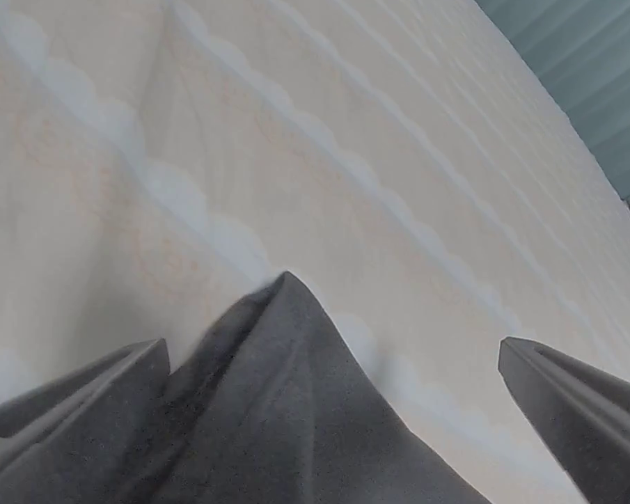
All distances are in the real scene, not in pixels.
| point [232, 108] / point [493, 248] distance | 0.19 metres |
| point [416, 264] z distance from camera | 0.18 metres |
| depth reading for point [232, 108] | 0.14 metres |
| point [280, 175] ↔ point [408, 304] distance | 0.08 metres |
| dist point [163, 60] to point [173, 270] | 0.09 metres |
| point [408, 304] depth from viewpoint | 0.16 metres |
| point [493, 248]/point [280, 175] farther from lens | point [493, 248] |
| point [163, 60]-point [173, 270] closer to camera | point [173, 270] |
